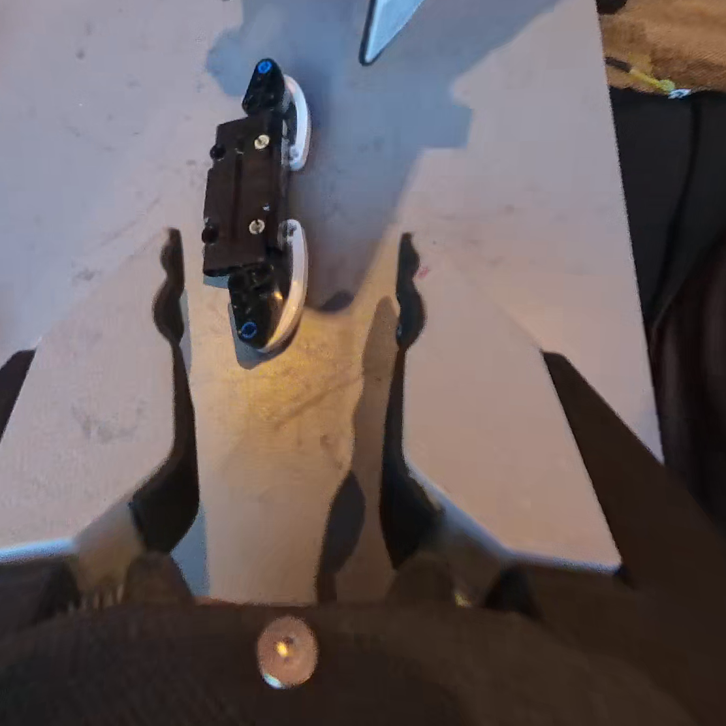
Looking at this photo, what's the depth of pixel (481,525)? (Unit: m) about 0.071 m
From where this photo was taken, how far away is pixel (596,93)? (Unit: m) about 0.216 m
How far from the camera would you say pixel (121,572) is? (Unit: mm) about 69 mm
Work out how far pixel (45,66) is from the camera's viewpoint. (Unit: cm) about 16.8 cm
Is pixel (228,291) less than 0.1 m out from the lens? nope
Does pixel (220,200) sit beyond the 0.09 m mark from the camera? yep
